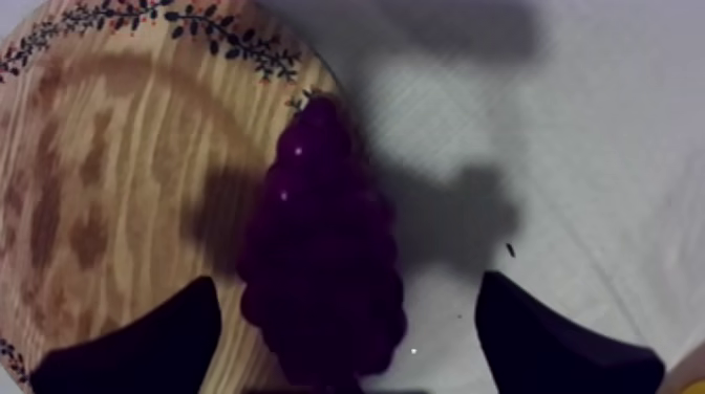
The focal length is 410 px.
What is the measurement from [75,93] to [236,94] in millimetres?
100

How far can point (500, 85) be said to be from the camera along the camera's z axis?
182 mm

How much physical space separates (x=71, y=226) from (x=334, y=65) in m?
0.17

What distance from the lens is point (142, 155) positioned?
7.14 inches

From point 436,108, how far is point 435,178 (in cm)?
3.3

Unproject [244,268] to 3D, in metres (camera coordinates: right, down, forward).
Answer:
(-0.043, 0.025, 0.140)

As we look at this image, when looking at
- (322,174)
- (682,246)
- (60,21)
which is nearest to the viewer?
(322,174)

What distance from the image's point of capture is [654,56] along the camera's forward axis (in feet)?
0.59

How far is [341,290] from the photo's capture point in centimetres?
13.2

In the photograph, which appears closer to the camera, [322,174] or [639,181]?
[322,174]

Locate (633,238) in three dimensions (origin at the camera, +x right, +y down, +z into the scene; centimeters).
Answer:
(15.1, 2.2, 19.3)

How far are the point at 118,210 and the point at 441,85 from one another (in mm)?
174

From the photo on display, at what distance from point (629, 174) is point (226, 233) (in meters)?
0.21

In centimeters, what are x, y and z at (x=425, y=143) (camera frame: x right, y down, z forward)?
(2.8, -2.5, 18.4)

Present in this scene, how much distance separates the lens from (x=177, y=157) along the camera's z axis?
0.18m

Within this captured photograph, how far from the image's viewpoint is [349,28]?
0.18m

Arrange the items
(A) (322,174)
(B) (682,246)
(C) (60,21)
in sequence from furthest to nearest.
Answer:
(B) (682,246) > (C) (60,21) > (A) (322,174)

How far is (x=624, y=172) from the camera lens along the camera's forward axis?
0.19m

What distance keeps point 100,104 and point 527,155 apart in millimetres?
220

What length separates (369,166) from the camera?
0.607 feet

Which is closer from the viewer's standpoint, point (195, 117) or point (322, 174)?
point (322, 174)

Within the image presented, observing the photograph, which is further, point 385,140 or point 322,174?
point 385,140

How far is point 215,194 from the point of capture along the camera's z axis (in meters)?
0.18
